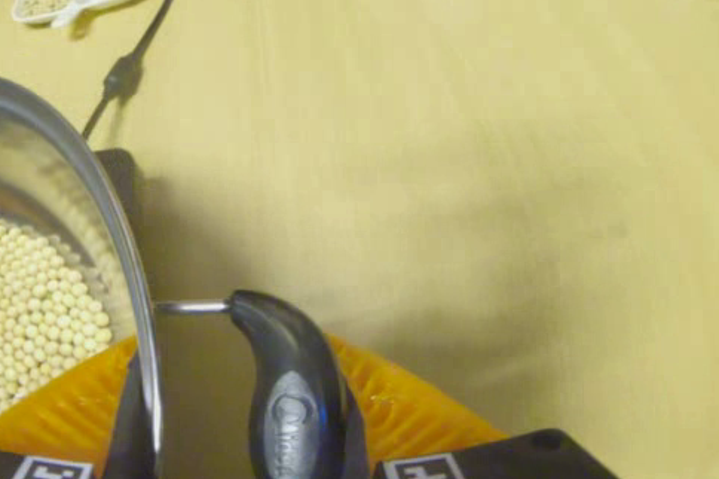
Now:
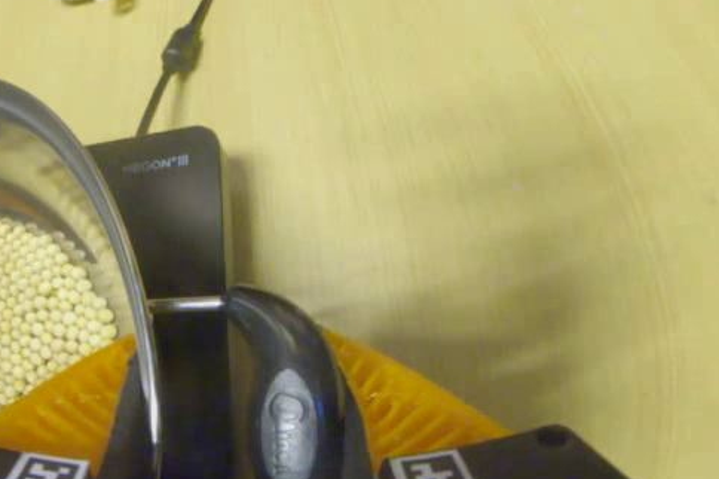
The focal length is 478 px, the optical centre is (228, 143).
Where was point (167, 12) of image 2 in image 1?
[115, 40]
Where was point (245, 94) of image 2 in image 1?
[175, 121]
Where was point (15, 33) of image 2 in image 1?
out of view
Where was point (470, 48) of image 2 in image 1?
[383, 81]
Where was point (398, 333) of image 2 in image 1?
hidden
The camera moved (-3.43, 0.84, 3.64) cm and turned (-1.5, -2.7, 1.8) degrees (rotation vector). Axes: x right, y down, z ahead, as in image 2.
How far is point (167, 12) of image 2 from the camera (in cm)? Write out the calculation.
Match in image 1: (115, 40)
Lens distortion: too large to triangulate
Estimated depth ≈ 36.4 cm
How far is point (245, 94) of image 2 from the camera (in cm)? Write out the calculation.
Match in image 1: (175, 121)
Lens distortion: too large to triangulate
Estimated depth ≈ 29.9 cm
